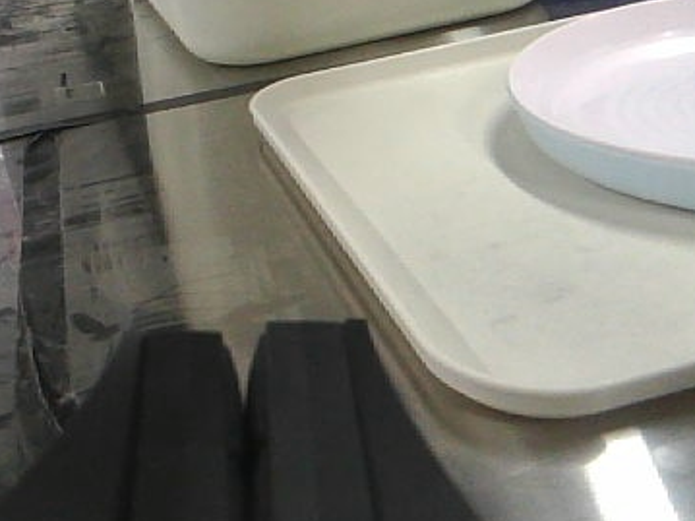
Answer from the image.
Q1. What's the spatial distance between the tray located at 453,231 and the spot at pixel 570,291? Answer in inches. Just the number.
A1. 2.0

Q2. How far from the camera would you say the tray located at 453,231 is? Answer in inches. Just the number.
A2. 13.1

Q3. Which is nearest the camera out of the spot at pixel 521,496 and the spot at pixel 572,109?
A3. spot at pixel 521,496

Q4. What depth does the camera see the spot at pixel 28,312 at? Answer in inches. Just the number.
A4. 12.5

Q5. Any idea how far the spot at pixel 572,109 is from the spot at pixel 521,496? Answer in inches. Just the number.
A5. 8.2

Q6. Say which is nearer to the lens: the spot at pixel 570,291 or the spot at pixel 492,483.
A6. spot at pixel 492,483

